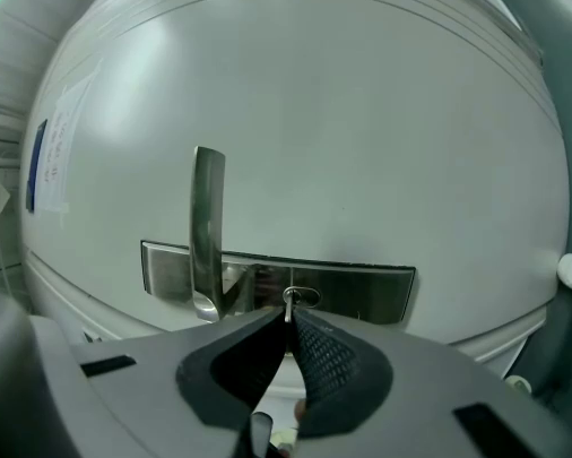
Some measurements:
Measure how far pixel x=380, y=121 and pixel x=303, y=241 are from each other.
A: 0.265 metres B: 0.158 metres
B
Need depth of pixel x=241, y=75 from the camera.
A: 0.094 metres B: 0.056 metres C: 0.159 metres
C
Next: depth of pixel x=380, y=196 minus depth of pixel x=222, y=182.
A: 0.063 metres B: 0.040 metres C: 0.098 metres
B
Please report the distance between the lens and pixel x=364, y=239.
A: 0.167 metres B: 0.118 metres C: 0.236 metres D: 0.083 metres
A
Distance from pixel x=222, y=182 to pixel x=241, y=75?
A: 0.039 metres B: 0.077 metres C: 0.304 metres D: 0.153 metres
D
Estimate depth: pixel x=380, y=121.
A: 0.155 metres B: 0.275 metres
A
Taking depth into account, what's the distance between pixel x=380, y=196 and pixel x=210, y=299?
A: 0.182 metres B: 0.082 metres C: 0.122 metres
A
